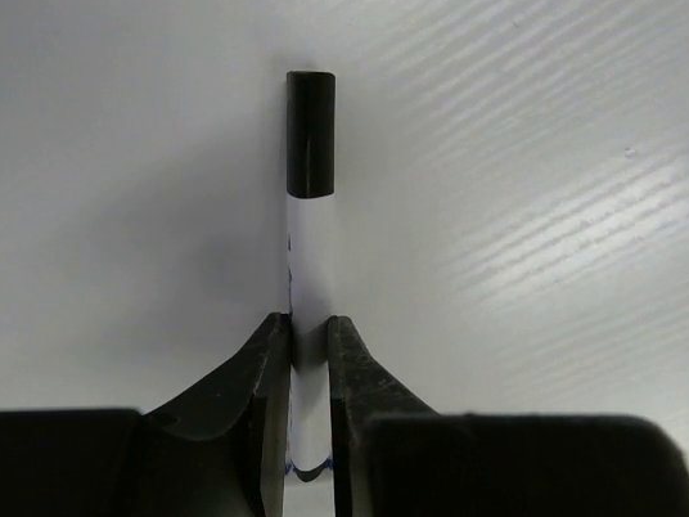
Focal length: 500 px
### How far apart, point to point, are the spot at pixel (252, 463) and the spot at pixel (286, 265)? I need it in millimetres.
77 millimetres

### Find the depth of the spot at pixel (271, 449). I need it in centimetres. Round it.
10 centimetres

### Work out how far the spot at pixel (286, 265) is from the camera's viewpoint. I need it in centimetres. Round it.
15 centimetres

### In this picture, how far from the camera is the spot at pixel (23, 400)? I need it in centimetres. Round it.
16 centimetres

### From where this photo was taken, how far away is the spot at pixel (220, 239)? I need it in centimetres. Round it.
14 centimetres

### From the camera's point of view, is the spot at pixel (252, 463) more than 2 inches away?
yes

